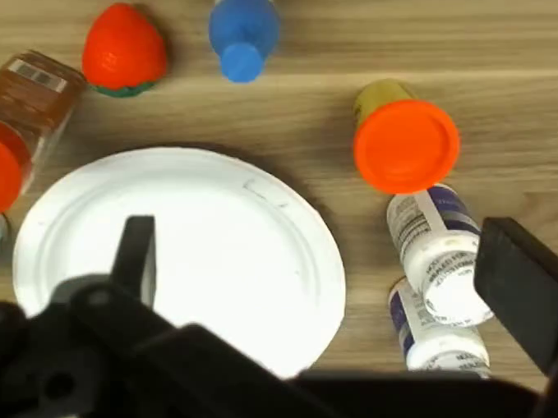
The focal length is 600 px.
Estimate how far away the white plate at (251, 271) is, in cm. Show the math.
Real size ≈ 20.8 cm
Opposite edges: (29, 210), (344, 288)
Apparent size = √((344 − 29)² + (288 − 210)²) = 325 px
Distance from the camera = focal length × real size / apparent size = 600 × 20.8 / 325 = 38.4 cm
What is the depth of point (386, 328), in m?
0.427
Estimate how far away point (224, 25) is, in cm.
25.8
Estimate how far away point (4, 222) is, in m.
0.399
